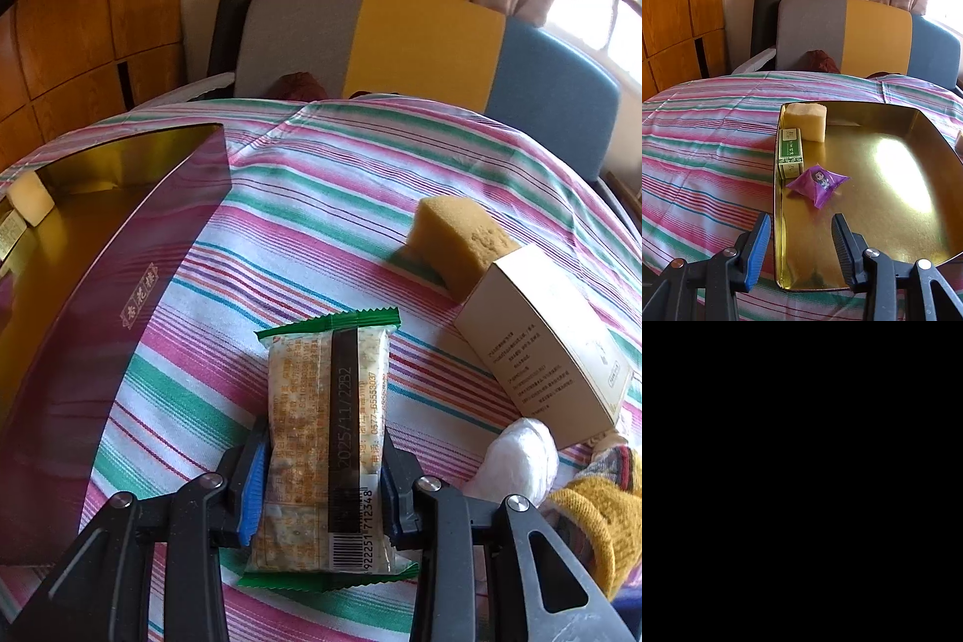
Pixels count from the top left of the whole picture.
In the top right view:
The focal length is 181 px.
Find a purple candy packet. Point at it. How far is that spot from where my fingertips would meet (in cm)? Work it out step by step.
Where the fingertips would meet: pixel (800, 216), depth ~ 13.1 cm
Purple candy packet: pixel (818, 184), depth ~ 20.0 cm
Ahead = object depth - fingertip depth = 20.0 - 13.1 = 6.9 cm
Right of the fingertips ~ 1.9 cm
Down from the fingertips ~ -1.9 cm
Total distance = sqrt(ahead**2 + right**2 + down**2) = sqrt(6.9**2 + 1.9**2 + (-1.9)**2) = 7.4 cm
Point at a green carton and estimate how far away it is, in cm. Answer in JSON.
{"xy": [790, 152], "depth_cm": 23.5}
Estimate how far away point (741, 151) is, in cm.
28.8
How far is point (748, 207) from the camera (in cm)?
21.9
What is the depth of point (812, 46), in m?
0.818
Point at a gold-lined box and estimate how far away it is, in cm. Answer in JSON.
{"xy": [951, 170], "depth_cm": 21.6}
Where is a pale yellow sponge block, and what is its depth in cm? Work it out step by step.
Pixel: (806, 120)
Edges: (780, 120), (826, 123)
Size in the image = sqrt((826 - 780)**2 + (123 - 120)**2) = 46 px
Physical size ~ 6.7 cm
Depth = focal length * physical size / size in the image = 181 * 6.7 / 46 = 26.4 cm
